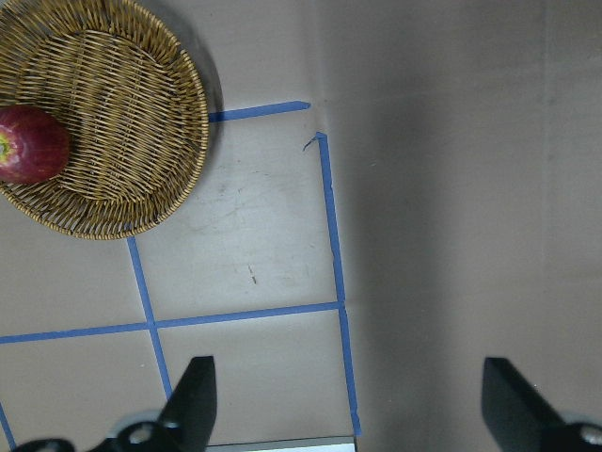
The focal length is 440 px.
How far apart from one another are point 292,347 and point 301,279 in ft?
0.298

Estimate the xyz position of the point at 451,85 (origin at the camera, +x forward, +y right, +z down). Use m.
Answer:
(0.456, 0.154, -0.146)

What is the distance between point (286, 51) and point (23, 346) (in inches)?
19.02

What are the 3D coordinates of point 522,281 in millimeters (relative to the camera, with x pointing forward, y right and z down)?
(510, 255, 66)

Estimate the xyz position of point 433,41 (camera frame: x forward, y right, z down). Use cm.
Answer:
(44.6, 13.1, -18.8)

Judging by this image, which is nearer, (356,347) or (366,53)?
(366,53)

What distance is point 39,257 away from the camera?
0.517 meters

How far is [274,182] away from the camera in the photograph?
487 mm

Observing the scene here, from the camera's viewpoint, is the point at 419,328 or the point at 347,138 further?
the point at 419,328

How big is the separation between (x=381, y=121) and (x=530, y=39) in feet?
0.558

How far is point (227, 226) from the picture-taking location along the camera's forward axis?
502 millimetres

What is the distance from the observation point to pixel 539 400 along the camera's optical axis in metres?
0.117

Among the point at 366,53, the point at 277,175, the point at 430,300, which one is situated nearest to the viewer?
the point at 366,53

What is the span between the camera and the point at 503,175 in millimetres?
479

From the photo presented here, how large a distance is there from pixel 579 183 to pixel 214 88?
1.352 feet

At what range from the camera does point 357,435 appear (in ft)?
1.873

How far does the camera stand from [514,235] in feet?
1.629

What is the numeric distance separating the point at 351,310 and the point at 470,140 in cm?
23.6

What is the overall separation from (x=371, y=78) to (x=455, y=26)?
9.8 cm

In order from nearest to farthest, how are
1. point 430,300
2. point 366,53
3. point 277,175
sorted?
point 366,53
point 277,175
point 430,300

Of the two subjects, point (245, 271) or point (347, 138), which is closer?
point (347, 138)

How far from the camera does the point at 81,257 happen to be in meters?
0.515

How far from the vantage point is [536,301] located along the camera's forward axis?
517 millimetres
